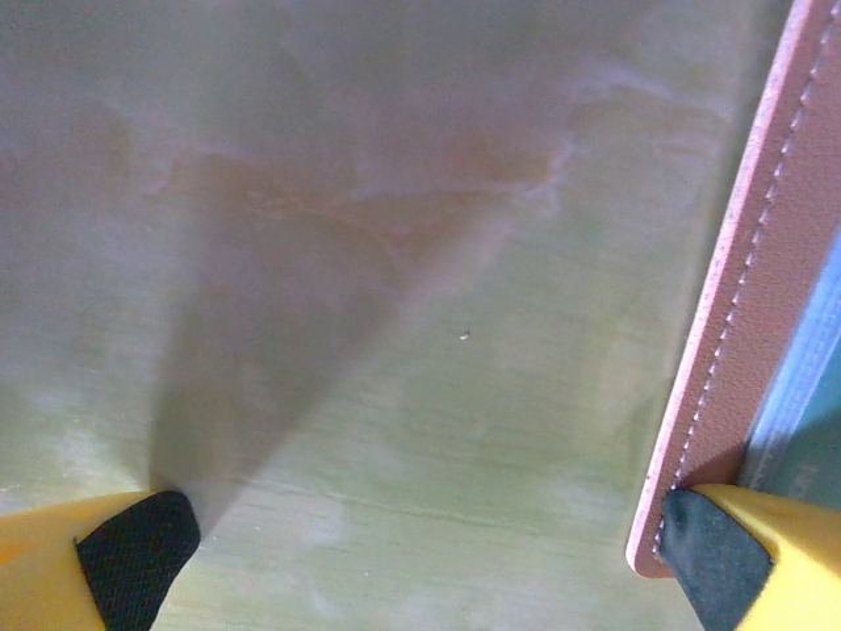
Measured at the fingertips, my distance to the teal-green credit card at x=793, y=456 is 0.061 m.
